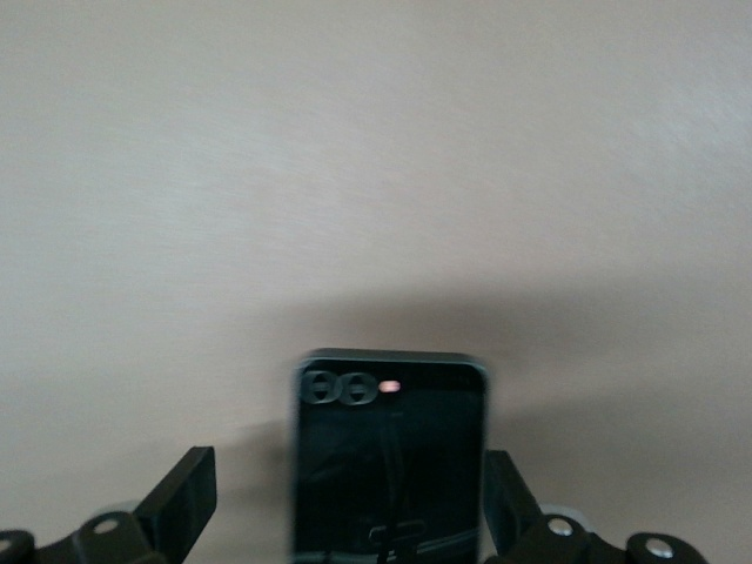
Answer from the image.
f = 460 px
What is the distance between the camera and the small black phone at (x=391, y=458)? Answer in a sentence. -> The camera is separated from the small black phone at (x=391, y=458) by 16.2 centimeters.
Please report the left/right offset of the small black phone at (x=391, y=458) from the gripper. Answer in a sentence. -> The off-center distance of the small black phone at (x=391, y=458) from the gripper centerline is 1.5 centimeters right.
